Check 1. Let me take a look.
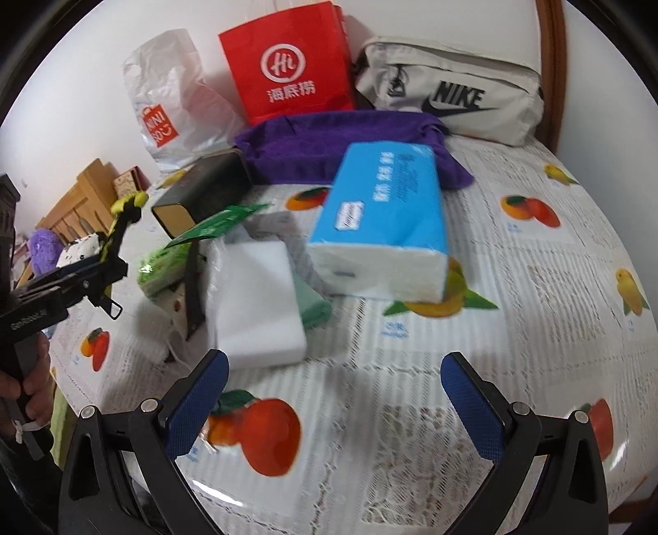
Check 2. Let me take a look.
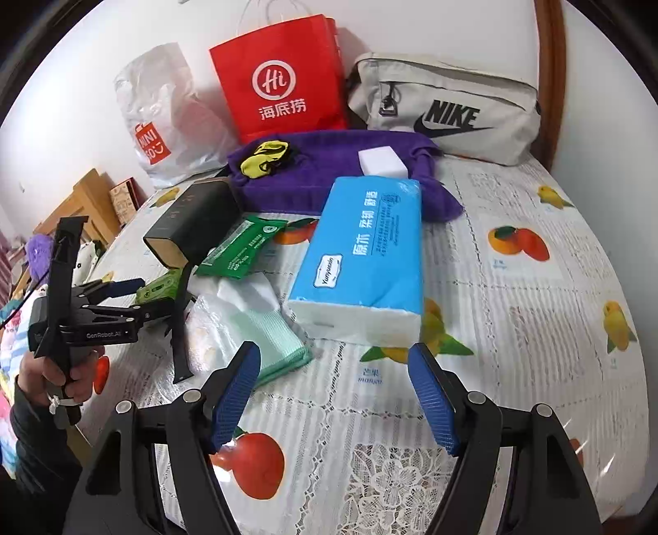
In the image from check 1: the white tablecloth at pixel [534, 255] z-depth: 0.184 m
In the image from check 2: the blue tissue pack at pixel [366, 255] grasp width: 0.085 m
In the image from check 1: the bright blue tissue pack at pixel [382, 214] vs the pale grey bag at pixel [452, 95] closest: the bright blue tissue pack
